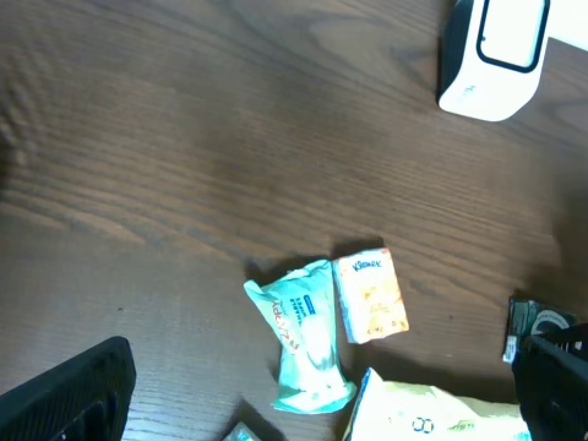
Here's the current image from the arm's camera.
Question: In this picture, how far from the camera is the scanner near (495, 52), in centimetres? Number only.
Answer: 37.1

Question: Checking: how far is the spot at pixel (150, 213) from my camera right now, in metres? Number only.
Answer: 0.342

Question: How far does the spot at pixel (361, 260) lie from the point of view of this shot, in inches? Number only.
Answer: 13.3

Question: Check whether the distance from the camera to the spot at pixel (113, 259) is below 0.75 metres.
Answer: yes

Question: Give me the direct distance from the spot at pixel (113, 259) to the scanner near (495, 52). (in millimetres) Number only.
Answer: 394

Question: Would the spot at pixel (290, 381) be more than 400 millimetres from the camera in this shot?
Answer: no

